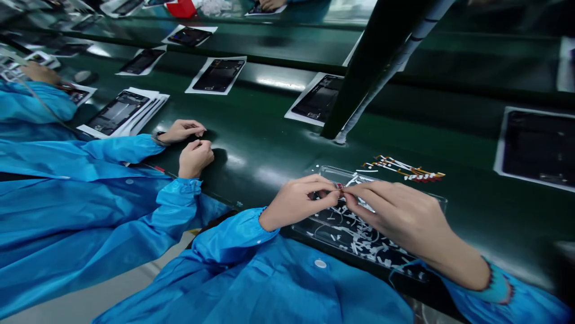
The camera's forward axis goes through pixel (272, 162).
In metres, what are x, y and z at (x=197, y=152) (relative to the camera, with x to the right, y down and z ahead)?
(-0.204, -0.038, 0.382)

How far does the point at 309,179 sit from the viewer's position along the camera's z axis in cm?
23.6

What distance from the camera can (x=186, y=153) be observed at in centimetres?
37.9

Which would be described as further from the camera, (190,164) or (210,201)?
(210,201)

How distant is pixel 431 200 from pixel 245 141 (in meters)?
0.433

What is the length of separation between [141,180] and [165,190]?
0.209m

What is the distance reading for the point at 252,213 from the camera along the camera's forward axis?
0.256m

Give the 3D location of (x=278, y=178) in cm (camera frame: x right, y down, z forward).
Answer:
(1.7, 5.8, 38.8)

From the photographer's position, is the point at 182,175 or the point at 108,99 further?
the point at 108,99

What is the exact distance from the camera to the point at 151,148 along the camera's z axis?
459 millimetres

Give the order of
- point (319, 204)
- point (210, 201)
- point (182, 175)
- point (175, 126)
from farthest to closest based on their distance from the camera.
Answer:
point (210, 201), point (175, 126), point (182, 175), point (319, 204)

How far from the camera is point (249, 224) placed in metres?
0.233

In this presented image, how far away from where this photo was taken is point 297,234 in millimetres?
331

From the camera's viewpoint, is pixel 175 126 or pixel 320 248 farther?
pixel 175 126

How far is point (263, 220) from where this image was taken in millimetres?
230

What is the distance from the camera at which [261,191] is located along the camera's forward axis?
0.381 meters

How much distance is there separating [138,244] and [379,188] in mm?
480

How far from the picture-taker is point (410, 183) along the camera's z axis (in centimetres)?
33.6

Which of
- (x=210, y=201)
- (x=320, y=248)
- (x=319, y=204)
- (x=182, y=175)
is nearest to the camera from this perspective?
(x=319, y=204)

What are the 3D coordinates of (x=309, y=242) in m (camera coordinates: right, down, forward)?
(0.086, 0.244, 0.321)

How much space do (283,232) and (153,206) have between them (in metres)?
0.403

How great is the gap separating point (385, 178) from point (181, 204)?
540 millimetres

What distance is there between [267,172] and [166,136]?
1.170ft
